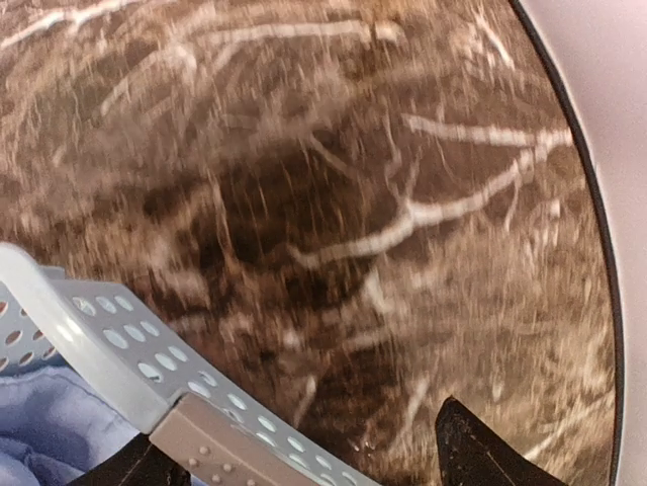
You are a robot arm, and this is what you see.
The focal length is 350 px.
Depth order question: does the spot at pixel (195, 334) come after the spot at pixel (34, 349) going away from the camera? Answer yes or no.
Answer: Yes
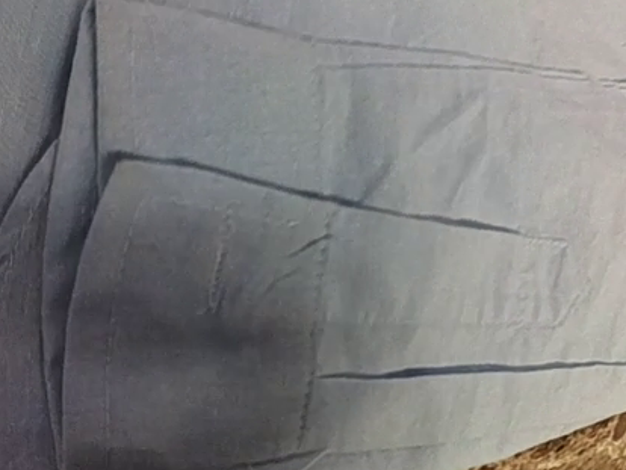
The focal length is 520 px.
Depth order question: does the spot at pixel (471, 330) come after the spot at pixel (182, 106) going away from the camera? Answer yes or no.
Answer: Yes
